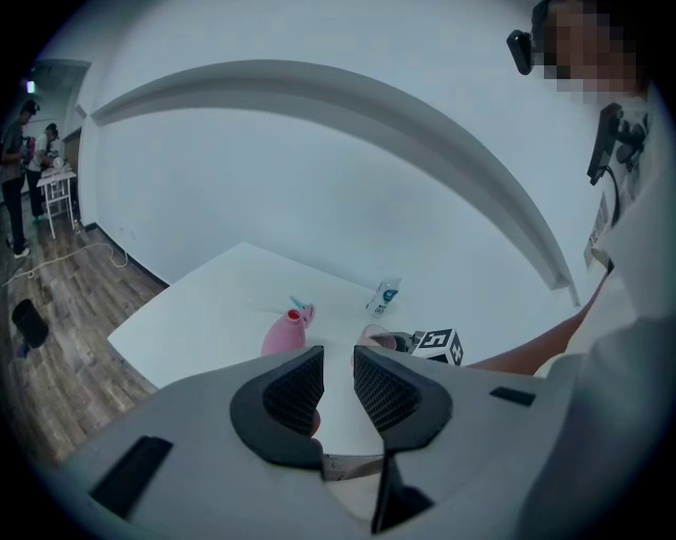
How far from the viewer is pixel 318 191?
0.610 m

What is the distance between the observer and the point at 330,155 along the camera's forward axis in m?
0.547

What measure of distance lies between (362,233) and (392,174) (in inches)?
10.69

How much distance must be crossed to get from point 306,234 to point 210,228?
0.546 m

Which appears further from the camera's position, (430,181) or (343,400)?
(430,181)

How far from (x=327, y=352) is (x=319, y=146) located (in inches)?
28.33

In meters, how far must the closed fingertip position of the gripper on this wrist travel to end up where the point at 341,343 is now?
0.347

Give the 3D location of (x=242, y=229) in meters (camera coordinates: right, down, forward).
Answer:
(-0.476, -0.201, 0.696)

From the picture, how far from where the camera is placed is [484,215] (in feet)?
1.921

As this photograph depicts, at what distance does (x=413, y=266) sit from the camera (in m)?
0.719

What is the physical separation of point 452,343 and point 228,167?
0.983 m

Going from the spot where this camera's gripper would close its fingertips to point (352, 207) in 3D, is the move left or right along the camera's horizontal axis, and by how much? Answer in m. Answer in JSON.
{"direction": "right", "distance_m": 0.041}

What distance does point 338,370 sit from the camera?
347 millimetres

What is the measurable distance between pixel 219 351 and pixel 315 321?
0.859 feet

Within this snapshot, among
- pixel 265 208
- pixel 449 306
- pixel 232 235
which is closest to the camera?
pixel 265 208

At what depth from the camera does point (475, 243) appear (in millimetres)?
644

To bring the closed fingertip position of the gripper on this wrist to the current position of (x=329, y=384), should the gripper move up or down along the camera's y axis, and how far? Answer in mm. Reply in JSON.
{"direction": "down", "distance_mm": 199}

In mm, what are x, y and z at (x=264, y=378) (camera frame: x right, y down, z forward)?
(-38, 54, 66)

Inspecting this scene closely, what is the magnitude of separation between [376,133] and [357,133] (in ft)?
0.242

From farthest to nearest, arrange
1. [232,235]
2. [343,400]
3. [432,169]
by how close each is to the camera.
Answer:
[232,235]
[432,169]
[343,400]

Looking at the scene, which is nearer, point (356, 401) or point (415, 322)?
point (356, 401)

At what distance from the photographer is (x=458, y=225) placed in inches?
24.39

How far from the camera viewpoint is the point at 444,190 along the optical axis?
0.566 m

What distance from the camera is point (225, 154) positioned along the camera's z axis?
1.789 ft

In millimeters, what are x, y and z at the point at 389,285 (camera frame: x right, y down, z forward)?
(164, 50, 521)

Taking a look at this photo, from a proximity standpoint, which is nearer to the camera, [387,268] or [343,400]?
[343,400]

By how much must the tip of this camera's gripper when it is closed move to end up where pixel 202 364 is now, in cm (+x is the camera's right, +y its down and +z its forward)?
(-27.6, 12.9, 11.6)
